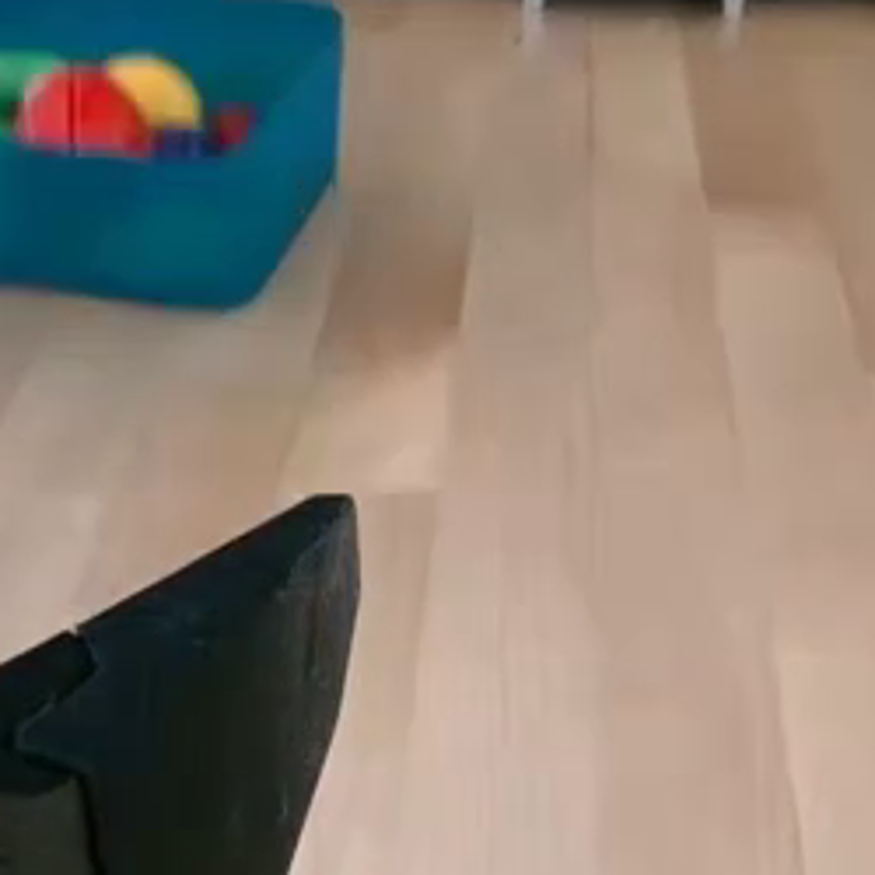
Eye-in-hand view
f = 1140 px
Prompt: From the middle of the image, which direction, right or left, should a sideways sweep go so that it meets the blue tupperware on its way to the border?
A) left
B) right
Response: A

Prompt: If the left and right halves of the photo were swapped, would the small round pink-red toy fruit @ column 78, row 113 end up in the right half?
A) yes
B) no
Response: A

